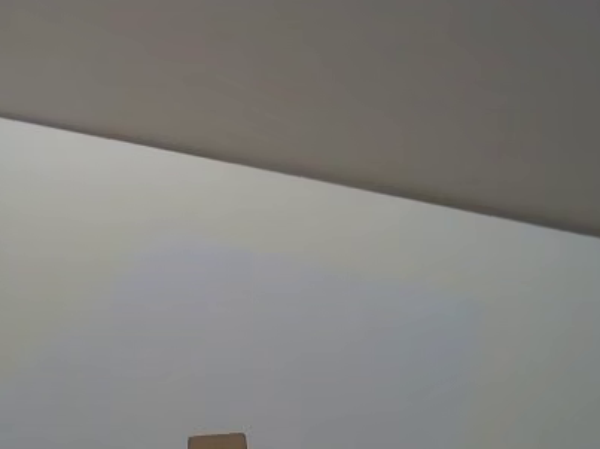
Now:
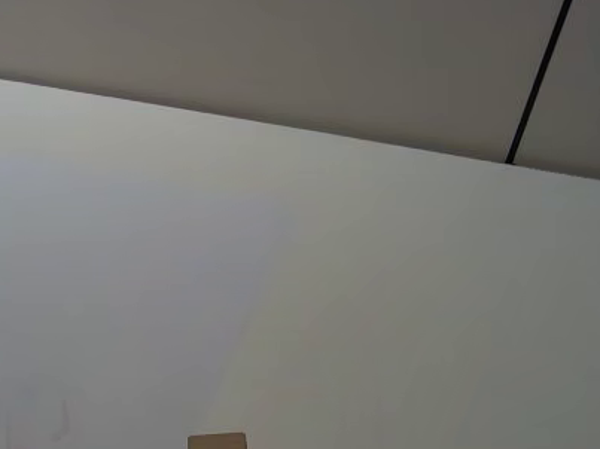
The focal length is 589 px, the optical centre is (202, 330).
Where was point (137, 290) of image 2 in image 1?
[332, 388]
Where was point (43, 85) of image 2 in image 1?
[196, 156]
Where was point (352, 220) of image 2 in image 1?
[554, 321]
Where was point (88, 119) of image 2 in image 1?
[249, 194]
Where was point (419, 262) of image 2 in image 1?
out of view
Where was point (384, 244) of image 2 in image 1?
[597, 351]
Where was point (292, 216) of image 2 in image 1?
[486, 312]
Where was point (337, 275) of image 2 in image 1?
[550, 385]
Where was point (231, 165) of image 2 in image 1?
[408, 251]
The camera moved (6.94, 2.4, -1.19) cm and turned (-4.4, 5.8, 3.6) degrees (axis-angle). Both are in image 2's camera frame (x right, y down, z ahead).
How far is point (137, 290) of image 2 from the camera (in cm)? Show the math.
In image 1: (332, 388)
Lens distortion: small
Without the rotation = (332, 388) rotated by (4.4, -5.8, -3.6) degrees = (272, 336)
Parallax in x = 272 − 137 = 135 px
Pixels from centre = 272 − 202 = 70 px
Depth = (focal length × move right − pixels from centre × move ahead) ÷ parallax = (589 × 6.94 − 70 × (-1.19)) ÷ 135 = (4087.66 − (-83.3)) ÷ 135 = 4170.96 ÷ 135 = 30.9 cm
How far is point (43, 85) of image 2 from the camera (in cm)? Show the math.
In image 1: (196, 156)
Lens distortion: small
Without the rotation = (196, 156) rotated by (4.4, -5.8, -3.6) degrees = (122, 107)
Parallax in x = 122 − 43 = 79 px
Pixels from centre = 122 − 202 = -80 px
Depth = (focal length × move right − pixels from centre × move ahead) ÷ parallax = (589 × 6.94 − (-80) × (-1.19)) ÷ 79 = (4087.66 − 95.2) ÷ 79 = 3992.46 ÷ 79 = 50.5 cm
